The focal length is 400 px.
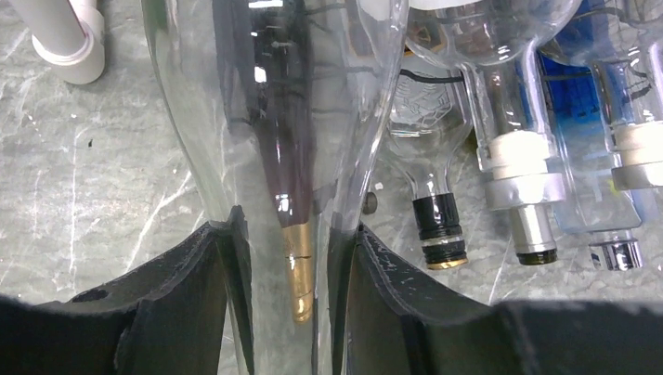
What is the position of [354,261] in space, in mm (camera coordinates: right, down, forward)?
(7, 22, 123)

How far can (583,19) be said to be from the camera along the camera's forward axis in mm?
227

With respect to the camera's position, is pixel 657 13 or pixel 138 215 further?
pixel 138 215

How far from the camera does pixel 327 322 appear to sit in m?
0.112

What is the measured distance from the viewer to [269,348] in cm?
11.3

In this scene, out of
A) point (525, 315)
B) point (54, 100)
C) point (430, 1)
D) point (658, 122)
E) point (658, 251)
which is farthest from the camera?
point (658, 251)

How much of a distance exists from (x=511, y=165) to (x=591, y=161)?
0.219m

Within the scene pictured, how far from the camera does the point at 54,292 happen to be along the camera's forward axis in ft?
0.834

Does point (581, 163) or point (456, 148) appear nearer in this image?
point (456, 148)

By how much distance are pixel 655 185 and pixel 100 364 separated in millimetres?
258

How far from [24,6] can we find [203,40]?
0.489 feet

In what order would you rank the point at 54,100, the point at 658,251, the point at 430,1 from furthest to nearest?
the point at 658,251
the point at 54,100
the point at 430,1

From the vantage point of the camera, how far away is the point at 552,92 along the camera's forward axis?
35.7cm

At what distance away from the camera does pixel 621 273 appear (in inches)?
16.71

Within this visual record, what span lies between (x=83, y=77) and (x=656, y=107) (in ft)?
1.124

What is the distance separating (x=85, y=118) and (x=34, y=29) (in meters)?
0.085

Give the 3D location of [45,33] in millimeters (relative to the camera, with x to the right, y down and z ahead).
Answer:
(-153, -82, 201)

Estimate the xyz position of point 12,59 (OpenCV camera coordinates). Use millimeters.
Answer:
(-220, -88, 259)

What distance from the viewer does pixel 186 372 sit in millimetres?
85

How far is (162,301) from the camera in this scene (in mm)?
71

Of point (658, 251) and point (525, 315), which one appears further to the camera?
point (658, 251)

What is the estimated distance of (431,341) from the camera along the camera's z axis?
0.053 meters
